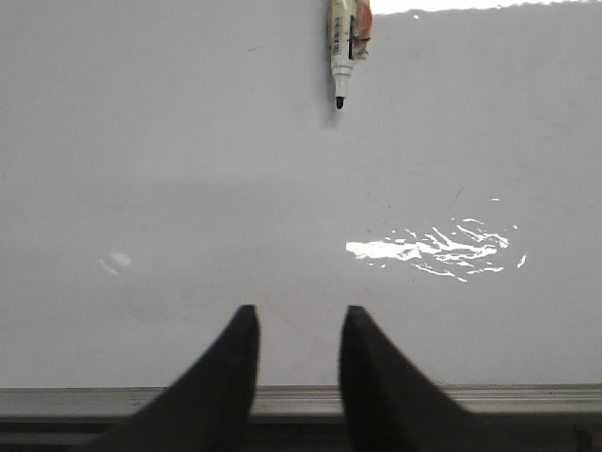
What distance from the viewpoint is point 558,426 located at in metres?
0.314

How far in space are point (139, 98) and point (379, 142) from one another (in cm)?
17.1

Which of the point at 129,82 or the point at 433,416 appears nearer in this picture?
the point at 433,416

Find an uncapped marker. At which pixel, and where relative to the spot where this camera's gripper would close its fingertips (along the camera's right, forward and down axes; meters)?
(347, 48), offset (0.030, 0.182, -0.135)

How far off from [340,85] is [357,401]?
0.783ft

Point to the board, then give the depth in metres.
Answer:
(142, 188), 0.327 metres

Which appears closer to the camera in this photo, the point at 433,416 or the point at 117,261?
the point at 433,416

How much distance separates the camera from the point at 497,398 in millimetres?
310

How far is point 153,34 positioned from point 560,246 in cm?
31.2

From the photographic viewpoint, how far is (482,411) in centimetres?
30.7

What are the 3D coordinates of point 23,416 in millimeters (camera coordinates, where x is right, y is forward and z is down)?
(-192, 322, 144)

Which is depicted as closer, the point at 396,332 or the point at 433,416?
the point at 433,416

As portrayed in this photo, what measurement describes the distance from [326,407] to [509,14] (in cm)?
29.0

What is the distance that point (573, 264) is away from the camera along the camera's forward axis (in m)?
0.309

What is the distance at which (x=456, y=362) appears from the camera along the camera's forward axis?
0.312m

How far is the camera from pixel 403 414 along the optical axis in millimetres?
70

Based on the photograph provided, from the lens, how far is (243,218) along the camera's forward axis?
32.2 centimetres

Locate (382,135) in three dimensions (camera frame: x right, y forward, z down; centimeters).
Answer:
(5.5, 31.8, -4.9)

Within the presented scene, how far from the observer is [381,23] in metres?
0.319
